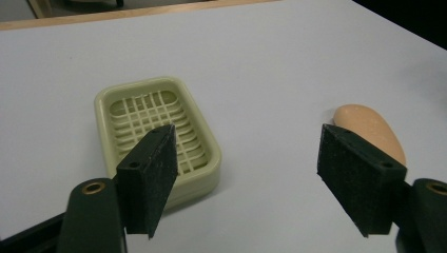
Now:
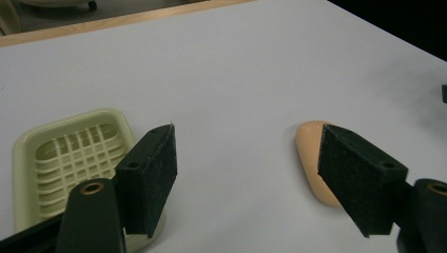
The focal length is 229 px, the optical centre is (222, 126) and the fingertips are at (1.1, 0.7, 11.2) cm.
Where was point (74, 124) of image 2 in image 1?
[140, 88]
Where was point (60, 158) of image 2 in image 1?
[129, 115]
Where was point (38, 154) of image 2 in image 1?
[111, 110]
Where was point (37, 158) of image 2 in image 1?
[111, 113]
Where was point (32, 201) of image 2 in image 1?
[114, 146]
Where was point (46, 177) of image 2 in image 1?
[120, 129]
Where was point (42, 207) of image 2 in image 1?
[120, 153]
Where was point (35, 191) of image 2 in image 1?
[114, 139]
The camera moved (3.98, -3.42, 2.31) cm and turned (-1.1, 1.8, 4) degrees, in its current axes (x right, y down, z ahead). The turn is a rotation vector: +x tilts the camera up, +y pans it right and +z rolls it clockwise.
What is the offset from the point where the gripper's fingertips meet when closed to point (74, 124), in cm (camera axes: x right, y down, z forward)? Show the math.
Same point in image 1: (140, 88)
Lens distortion: small
Corrected for the turn = (140, 88) rotated by (1.1, -1.8, -4) degrees = (129, 89)
Disparity in x = 129 - 74 = 55 px
Pixels from centre = 129 - 222 = -93 px
Depth = (focal length * move right - pixels from centre * move ahead) / disparity = (229 * 3.98 - (-93) * 2.31) / 55 = (911.42 - (-214.83)) / 55 = 1126.25 / 55 = 20.5 cm
Right of the camera ~ -13.4 cm
Down from the camera ~ -0.1 cm
Offset = (right, down, depth) - fingertips = (-13.4, -0.1, 20.5) - (1.1, 0.7, 11.2) = (-14.5, -0.8, 9.3) cm
Between the fingers? no
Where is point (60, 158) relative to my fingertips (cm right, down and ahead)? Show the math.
Same point in image 1: (129, 115)
Lens distortion: small
Corrected for the turn = (129, 115) rotated by (1.1, -1.8, -4) degrees = (120, 117)
Disparity in x = 120 - 60 = 60 px
Pixels from centre = 120 - 222 = -102 px
Depth = (focal length * move right - pixels from centre * move ahead) / disparity = (229 * 3.98 - (-102) * 2.31) / 60 = (911.42 - (-235.62)) / 60 = 1147.04 / 60 = 19.1 cm
Right of the camera ~ -13.6 cm
Down from the camera ~ 2.8 cm
Offset = (right, down, depth) - fingertips = (-13.6, 2.8, 19.1) - (1.1, 0.7, 11.2) = (-14.7, 2.1, 7.9) cm
Between the fingers? no
